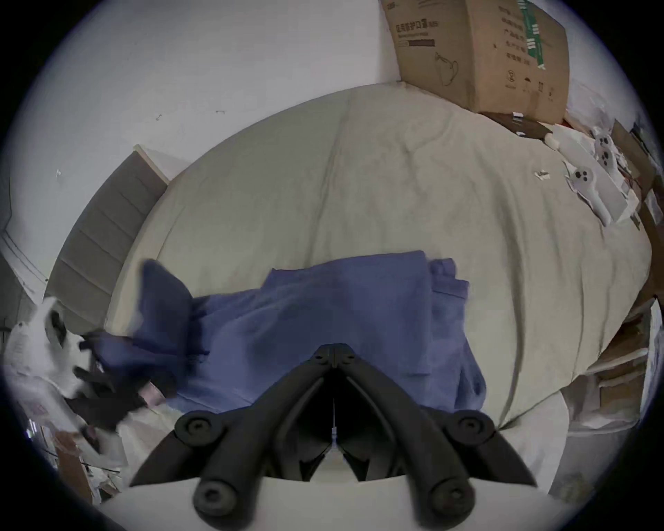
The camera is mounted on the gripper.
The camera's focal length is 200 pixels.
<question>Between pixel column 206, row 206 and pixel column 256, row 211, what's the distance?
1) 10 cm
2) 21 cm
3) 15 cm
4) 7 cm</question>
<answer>2</answer>
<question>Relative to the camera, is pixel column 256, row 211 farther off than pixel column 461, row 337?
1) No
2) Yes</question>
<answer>2</answer>
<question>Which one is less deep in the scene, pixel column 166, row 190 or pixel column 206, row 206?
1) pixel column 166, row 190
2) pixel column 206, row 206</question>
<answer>2</answer>
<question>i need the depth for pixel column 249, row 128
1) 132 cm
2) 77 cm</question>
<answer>2</answer>
